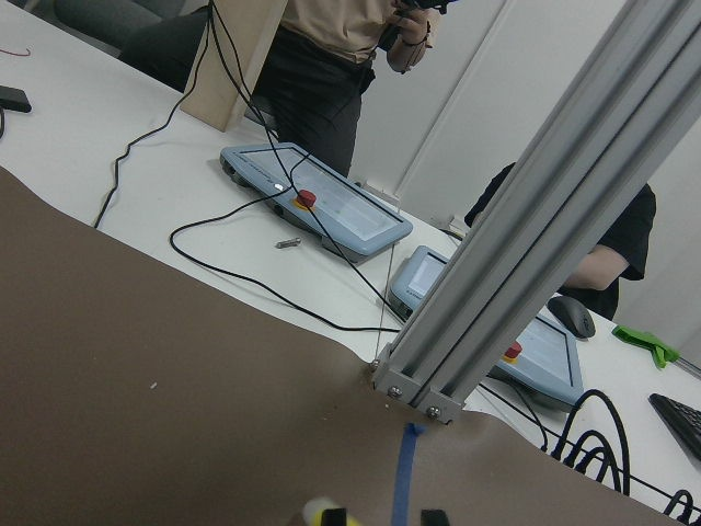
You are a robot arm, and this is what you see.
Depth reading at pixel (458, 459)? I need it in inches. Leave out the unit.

14.0

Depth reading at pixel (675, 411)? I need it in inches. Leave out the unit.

32.5

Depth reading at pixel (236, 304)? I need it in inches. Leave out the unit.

15.1

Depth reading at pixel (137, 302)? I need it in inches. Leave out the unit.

13.3

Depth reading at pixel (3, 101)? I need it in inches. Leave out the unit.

25.9

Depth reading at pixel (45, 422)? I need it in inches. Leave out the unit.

9.6

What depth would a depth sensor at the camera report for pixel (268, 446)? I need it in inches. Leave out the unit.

11.5

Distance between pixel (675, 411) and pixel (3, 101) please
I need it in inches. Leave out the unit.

43.0

